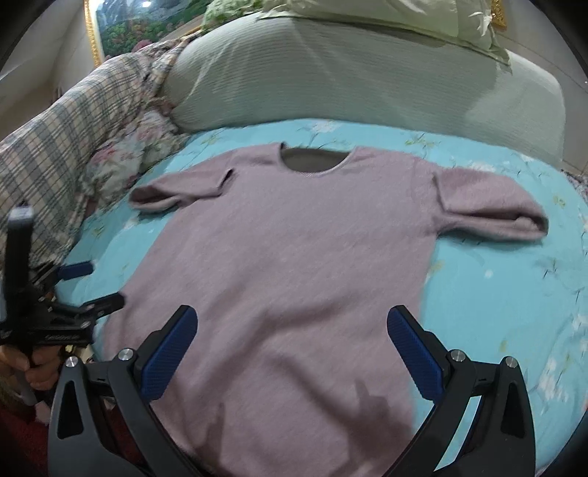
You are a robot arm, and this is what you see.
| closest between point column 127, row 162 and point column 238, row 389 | point column 238, row 389 |
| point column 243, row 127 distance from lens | 63.3 cm |
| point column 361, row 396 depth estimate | 15.5 cm |
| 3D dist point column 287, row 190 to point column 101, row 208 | 64.3 cm |
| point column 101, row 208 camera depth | 54.8 cm |
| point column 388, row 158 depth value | 40.7 cm |
